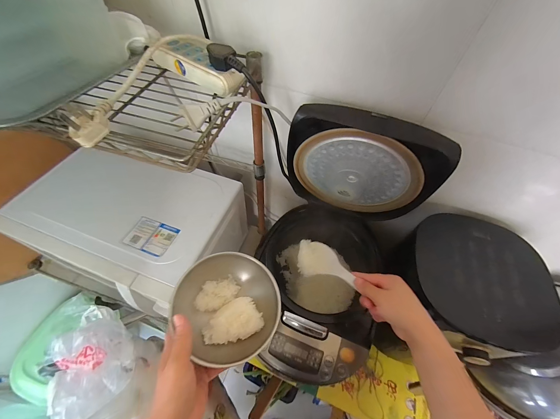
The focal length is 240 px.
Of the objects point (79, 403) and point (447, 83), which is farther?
point (79, 403)

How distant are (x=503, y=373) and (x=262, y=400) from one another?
0.559m

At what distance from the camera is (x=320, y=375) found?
37.8 centimetres

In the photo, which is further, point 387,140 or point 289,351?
point 289,351

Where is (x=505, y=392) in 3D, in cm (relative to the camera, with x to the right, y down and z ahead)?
(45.2, 36.7, 47.4)

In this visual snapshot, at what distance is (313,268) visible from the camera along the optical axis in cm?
44.3

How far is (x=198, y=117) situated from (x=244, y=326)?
0.282 meters

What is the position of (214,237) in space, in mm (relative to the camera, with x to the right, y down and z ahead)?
(-140, 60, 502)

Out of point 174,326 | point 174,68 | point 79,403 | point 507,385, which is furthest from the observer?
point 507,385

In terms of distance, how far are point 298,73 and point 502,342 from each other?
1.747 feet

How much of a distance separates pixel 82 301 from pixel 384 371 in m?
0.975

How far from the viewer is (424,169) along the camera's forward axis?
0.374 m

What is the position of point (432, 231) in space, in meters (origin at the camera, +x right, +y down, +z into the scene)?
(0.273, 0.039, 0.423)

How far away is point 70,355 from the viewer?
478 millimetres

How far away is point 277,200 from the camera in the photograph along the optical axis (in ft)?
2.420

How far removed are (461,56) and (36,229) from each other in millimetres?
787

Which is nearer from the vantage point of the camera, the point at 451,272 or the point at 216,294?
the point at 216,294

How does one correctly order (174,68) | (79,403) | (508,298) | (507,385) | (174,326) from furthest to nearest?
(507,385)
(79,403)
(508,298)
(174,68)
(174,326)

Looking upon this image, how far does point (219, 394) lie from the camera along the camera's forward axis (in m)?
0.546

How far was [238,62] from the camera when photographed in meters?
0.302

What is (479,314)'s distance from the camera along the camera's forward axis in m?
0.367

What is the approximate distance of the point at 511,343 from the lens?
1.161ft

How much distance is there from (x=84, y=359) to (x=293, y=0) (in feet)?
2.585
